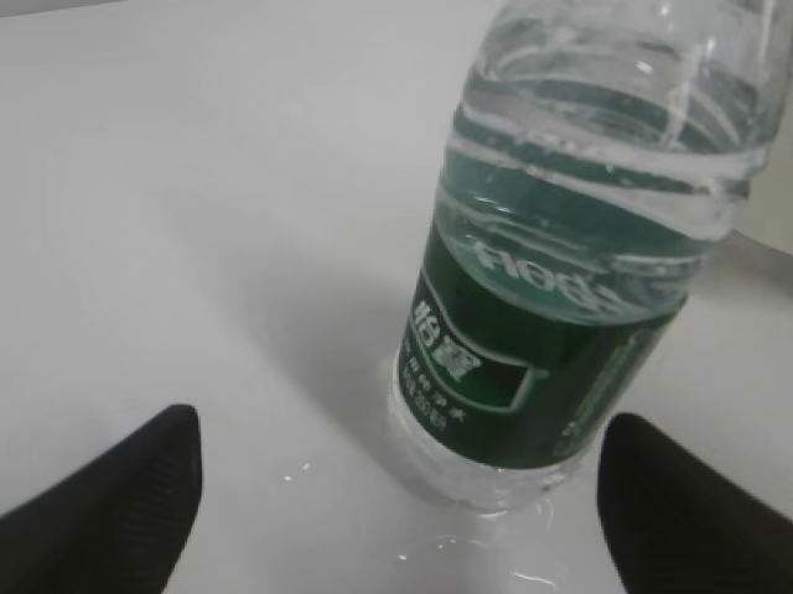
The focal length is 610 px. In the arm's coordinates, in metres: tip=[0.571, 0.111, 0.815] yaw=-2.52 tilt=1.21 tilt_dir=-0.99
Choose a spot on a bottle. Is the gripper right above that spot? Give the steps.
Bottle: at (549, 324)
Going straight down, the gripper lands at: (386, 534)
Offset right in the picture ~ 0.022 m
Offset up in the picture ~ 0.008 m
Picture right, in the arm's axes = (cos(yaw), sin(yaw)) = (cos(-2.52), sin(-2.52)) = (-0.813, -0.582)
Picture up, in the arm's axes = (-sin(yaw), cos(yaw)) = (0.582, -0.813)
Move = offset right * picture right + offset up * picture up = 0.022 * (-0.813, -0.582) + 0.008 * (0.582, -0.813) = (-0.013, -0.019) m
Goal = tip + move = (0.571, 0.111) + (-0.013, -0.019) = (0.558, 0.092) m
Distance to move = sqrt((-0.013)**2 + (-0.019)**2) = 0.023 m
Lined up (within 0.02 m)? 0.023 >= 0.02, so no
